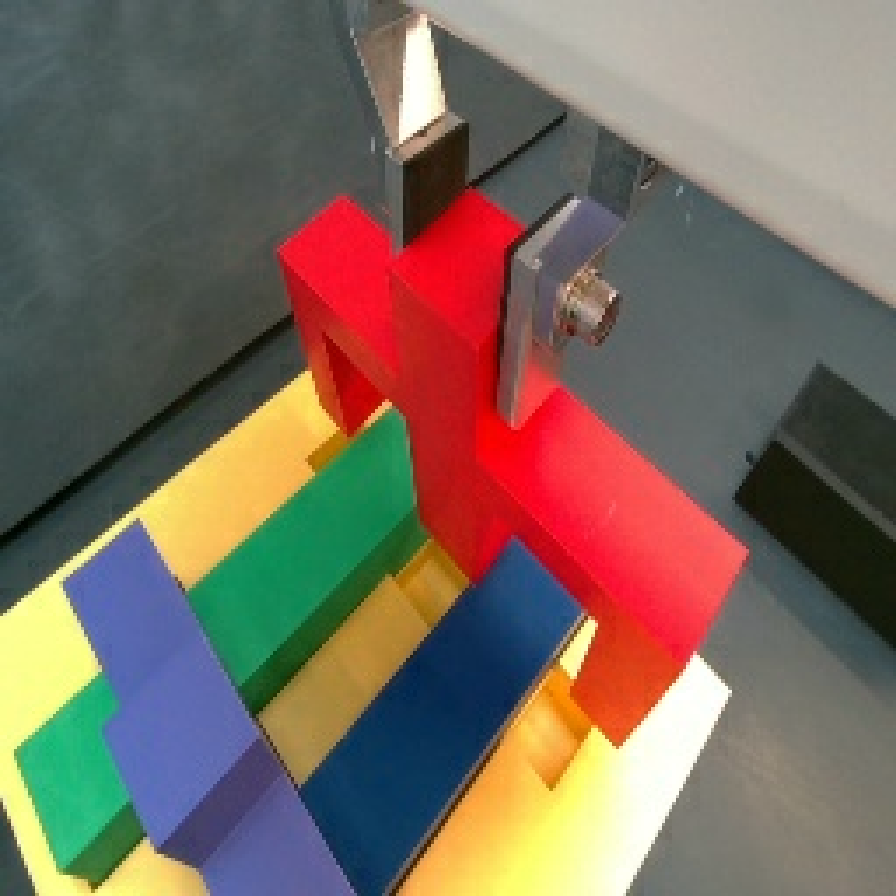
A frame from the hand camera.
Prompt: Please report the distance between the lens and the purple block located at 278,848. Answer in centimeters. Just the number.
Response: 16.3

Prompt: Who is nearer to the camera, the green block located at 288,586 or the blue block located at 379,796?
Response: blue block

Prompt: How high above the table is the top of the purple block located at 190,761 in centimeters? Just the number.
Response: 12.8

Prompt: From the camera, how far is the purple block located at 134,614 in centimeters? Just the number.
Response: 18.8

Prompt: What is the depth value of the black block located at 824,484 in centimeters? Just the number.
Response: 29.2

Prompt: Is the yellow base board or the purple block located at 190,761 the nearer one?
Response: purple block

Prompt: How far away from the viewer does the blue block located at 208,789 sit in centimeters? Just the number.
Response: 13.8

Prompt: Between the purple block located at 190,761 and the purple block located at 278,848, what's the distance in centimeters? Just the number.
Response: 4.0

